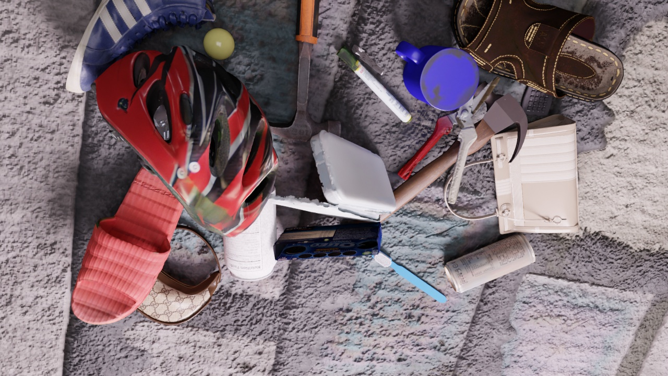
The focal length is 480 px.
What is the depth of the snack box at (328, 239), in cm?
70.1
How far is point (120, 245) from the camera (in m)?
0.625
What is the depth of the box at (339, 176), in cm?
64.7
